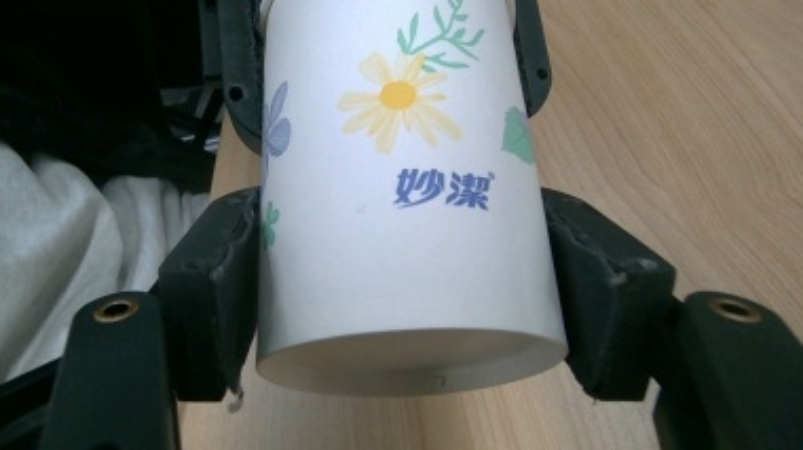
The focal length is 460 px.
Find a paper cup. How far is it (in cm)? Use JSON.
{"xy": [411, 296], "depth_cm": 6.6}
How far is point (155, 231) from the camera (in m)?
0.29
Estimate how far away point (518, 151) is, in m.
0.08
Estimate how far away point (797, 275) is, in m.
0.19
